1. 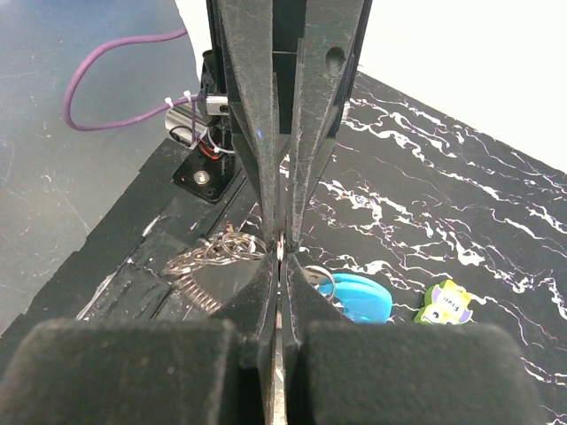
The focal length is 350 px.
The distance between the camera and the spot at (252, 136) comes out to fourteen centimetres.
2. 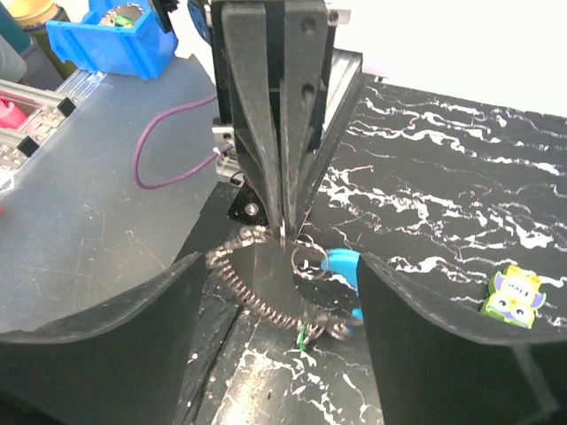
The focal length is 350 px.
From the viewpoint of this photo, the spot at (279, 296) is twenty-two centimetres away.
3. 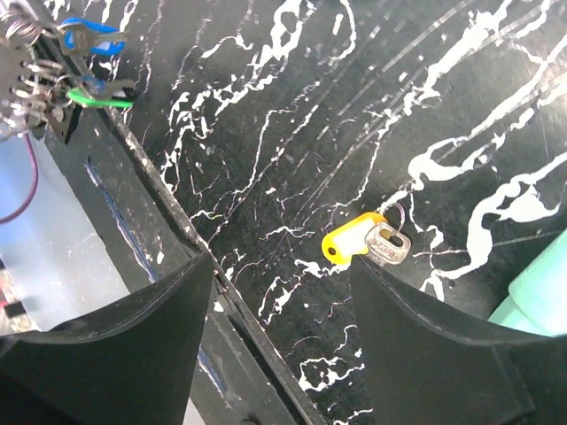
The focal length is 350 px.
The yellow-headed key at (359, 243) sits twenty-one centimetres from the camera.
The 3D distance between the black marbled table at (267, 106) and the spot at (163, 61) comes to twelve centimetres.
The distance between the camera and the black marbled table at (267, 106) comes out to twenty-four centimetres.
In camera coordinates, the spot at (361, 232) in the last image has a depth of twenty-one centimetres.
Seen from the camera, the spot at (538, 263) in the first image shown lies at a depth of forty-nine centimetres.
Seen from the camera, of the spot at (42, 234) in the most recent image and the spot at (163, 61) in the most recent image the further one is the spot at (42, 234) in the most recent image.
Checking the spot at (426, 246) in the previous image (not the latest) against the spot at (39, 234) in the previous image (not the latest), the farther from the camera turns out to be the spot at (39, 234) in the previous image (not the latest).
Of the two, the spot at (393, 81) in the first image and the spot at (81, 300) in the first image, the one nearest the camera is the spot at (81, 300) in the first image.
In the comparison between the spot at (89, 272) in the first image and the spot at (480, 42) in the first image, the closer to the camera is the spot at (89, 272) in the first image.
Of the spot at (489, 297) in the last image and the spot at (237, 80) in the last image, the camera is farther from the spot at (237, 80) in the last image.
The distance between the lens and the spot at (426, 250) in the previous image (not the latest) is forty-six centimetres.
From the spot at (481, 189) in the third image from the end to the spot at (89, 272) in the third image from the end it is fifty-five centimetres.
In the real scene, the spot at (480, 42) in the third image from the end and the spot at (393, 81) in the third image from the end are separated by fourteen centimetres, point to point.
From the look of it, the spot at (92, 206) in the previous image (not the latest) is fifty-six centimetres from the camera.
